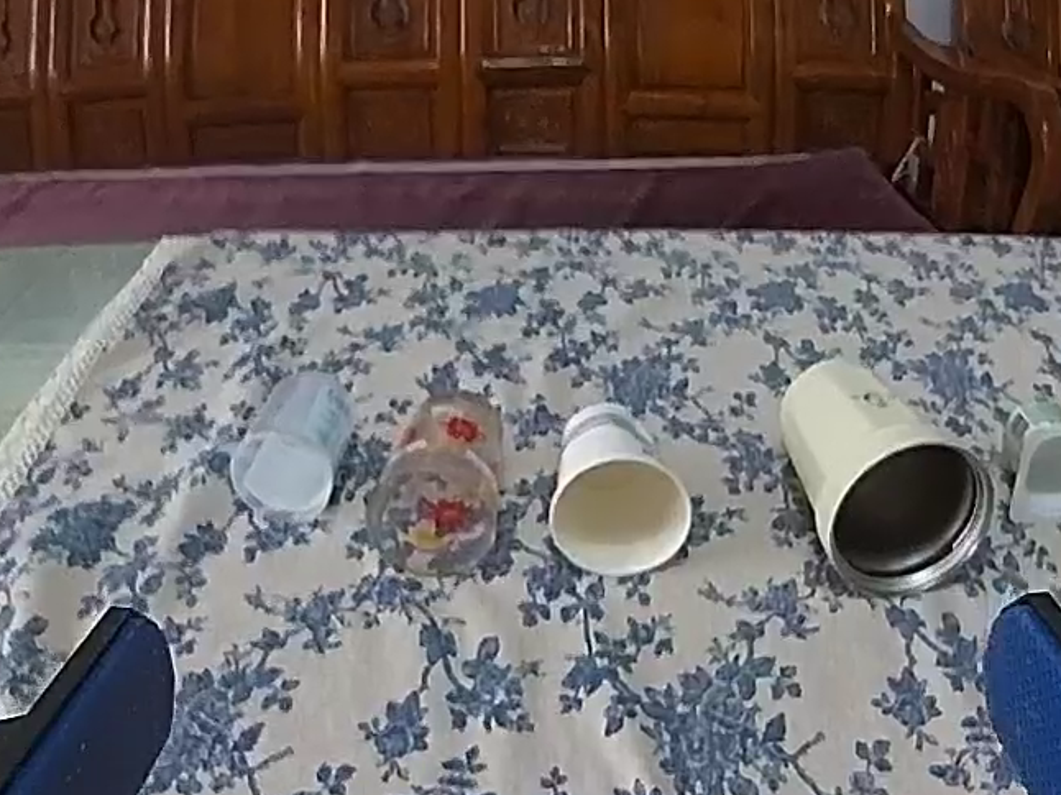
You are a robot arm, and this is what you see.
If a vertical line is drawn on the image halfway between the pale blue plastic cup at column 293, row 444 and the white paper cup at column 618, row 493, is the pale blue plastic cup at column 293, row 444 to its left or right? Left
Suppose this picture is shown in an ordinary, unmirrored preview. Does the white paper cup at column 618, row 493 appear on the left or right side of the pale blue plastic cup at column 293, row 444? Right
